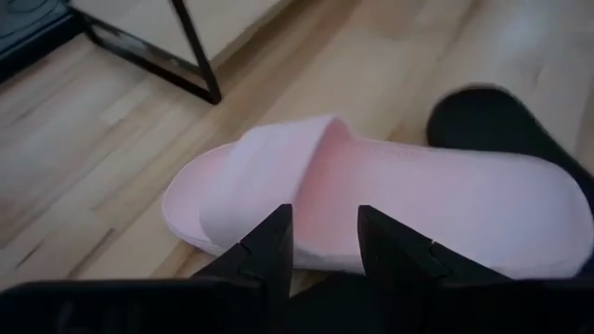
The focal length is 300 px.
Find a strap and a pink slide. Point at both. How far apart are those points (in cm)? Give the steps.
Strap: pixel (256, 182), depth ≈ 18.0 cm
Pink slide: pixel (496, 204), depth ≈ 16.0 cm
Difference in the image plane ≈ 13.1 cm
Depth difference = 18.0 - 16.0 = 2.0 cm
Straight-line distance = sqrt(difference in the image plane^2 + depth difference^2) = sqrt(13.1^2 + 2.0^2) = 13.3 cm
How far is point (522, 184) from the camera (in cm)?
16.2
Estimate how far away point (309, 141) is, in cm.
18.3
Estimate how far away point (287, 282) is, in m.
0.089
